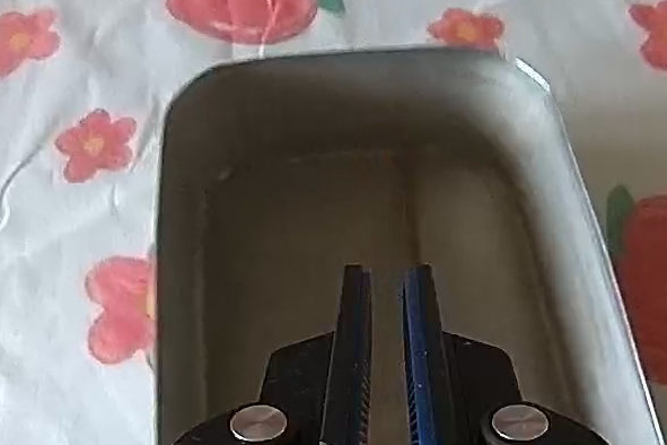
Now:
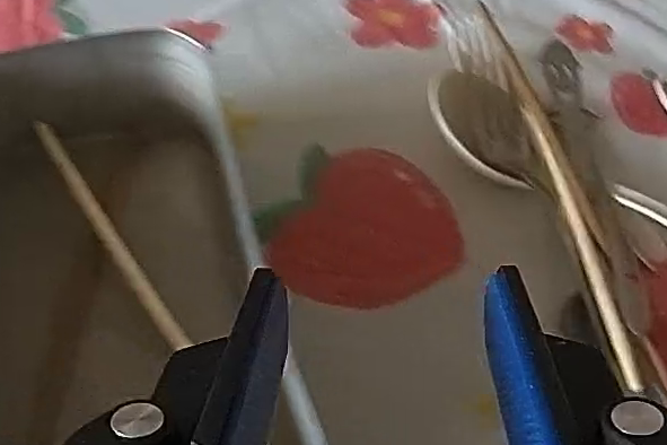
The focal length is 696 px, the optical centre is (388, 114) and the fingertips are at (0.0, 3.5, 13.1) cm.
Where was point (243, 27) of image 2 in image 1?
[525, 27]
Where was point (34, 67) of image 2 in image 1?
[324, 73]
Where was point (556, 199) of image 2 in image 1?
out of view
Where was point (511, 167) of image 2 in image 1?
out of view
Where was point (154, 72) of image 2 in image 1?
[468, 95]
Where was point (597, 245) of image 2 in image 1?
out of view
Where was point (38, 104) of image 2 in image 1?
[317, 114]
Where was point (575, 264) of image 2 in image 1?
out of view
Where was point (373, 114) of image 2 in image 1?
out of view
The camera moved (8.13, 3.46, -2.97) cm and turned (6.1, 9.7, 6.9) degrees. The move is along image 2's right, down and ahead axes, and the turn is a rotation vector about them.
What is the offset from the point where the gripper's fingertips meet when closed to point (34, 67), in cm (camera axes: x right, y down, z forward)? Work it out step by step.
In image 1: (324, 73)
Lens distortion: too large to triangulate
Depth by eye ≈ 25.0 cm
Right of the camera ≈ -14.1 cm
Down from the camera ≈ -1.9 cm
From the fingertips = (right, down, depth) - fingertips = (-14.1, -1.9, 25.0) - (0.0, 3.5, 13.1) = (-14.1, -5.4, 11.9) cm
Between the fingers? no
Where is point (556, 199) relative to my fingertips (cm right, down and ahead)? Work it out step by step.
In image 1: out of view, so can't triangulate
Depth by eye ≈ 27.2 cm
Right of the camera ≈ 6.7 cm
Down from the camera ≈ 3.4 cm
From the fingertips = (right, down, depth) - fingertips = (6.7, 3.4, 27.2) - (0.0, 3.5, 13.1) = (6.7, -0.1, 14.1) cm
Between the fingers? no
